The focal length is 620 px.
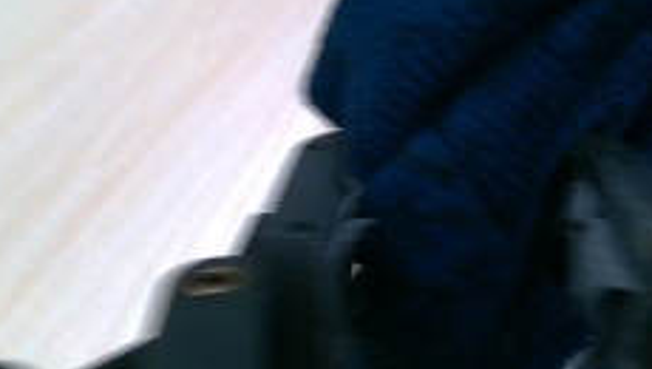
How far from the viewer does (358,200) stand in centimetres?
8.9

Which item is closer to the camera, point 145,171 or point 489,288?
point 489,288

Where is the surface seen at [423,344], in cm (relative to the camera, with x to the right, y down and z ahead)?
(1.5, 2.5, 9.5)

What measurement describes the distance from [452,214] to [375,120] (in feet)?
0.057

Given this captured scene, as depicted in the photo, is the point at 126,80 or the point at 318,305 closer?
the point at 318,305

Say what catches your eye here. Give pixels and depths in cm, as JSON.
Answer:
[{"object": "knit", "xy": [545, 24], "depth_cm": 8.1}]

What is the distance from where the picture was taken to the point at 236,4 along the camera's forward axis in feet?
1.131

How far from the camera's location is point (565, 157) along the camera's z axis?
8.9 cm

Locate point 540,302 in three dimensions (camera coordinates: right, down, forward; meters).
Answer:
(0.034, 0.019, 0.094)

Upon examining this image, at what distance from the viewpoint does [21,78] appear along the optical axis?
0.348 m

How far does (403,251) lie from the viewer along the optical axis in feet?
0.292

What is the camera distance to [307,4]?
33.3cm

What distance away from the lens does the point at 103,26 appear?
35.6 centimetres

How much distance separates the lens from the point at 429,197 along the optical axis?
87mm

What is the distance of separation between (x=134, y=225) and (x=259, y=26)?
122 mm

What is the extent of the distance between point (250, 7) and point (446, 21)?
276mm

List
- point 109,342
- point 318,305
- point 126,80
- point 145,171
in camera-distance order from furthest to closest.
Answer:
1. point 126,80
2. point 145,171
3. point 109,342
4. point 318,305

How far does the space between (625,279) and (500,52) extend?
34 millimetres
